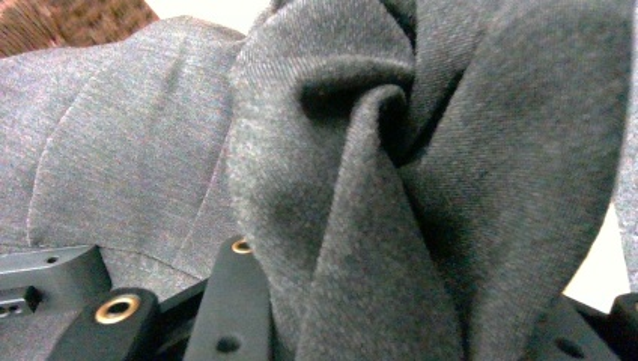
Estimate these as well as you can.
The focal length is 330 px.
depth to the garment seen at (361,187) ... 5.9 cm.
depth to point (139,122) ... 11.0 cm.
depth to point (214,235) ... 10.5 cm.
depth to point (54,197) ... 10.2 cm.
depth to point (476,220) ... 6.2 cm.
